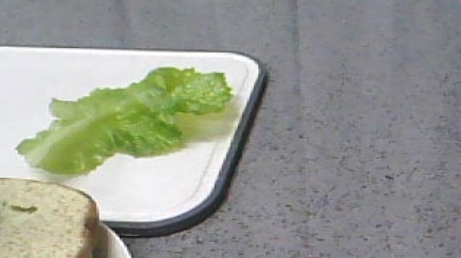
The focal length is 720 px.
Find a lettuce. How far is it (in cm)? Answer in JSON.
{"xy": [132, 118], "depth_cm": 50.3}
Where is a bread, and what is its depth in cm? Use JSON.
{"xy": [5, 242], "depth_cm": 36.7}
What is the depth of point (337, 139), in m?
0.516
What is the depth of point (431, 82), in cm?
58.3
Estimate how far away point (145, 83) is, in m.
0.535
